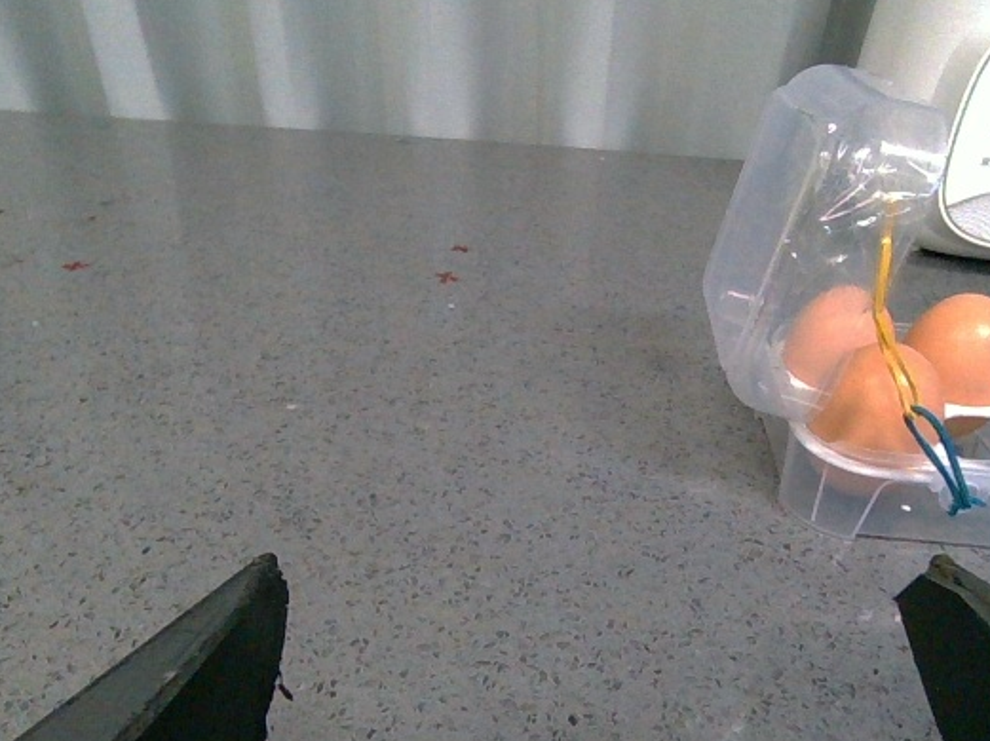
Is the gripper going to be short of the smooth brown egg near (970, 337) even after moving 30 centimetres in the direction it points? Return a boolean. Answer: false
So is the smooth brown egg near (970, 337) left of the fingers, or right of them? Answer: right
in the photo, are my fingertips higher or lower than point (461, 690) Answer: higher
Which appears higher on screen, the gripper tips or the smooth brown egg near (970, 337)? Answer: the smooth brown egg near (970, 337)
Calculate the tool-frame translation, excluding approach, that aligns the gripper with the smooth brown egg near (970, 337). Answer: right: 15.3 centimetres, then down: 4.0 centimetres
